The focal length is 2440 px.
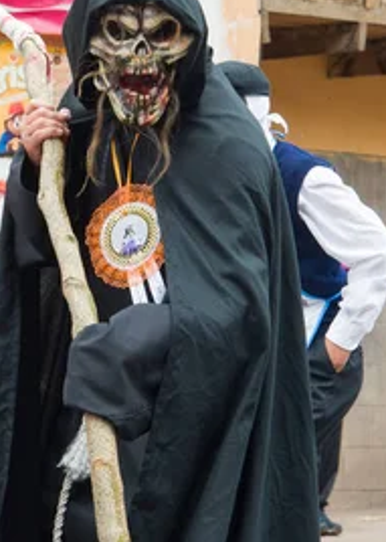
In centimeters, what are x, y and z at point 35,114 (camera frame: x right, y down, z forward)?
(-39, -39, 608)

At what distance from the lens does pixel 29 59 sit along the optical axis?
617 centimetres

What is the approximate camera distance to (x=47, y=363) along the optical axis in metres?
6.34

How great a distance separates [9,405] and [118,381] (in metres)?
0.50

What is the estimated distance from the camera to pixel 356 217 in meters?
8.29

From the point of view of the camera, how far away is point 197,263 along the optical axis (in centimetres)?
599

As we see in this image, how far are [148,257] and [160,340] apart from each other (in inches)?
10.0

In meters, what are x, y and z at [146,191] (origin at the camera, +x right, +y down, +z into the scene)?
(-0.12, -0.20, 6.10)

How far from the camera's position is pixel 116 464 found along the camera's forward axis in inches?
227

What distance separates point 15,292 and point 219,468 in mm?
779

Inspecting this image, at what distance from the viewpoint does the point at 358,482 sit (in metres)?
17.5

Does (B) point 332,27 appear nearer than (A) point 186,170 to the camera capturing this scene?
No

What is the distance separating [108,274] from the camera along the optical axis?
6114mm

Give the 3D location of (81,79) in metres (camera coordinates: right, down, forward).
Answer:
(-0.28, -0.48, 6.18)

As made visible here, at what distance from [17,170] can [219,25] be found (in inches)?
358

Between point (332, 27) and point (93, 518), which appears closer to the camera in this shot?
point (93, 518)

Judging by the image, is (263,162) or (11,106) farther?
(11,106)

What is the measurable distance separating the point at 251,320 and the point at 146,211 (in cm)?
39

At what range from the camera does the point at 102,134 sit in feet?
20.4

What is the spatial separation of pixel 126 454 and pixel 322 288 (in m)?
2.69

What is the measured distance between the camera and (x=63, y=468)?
20.3 feet
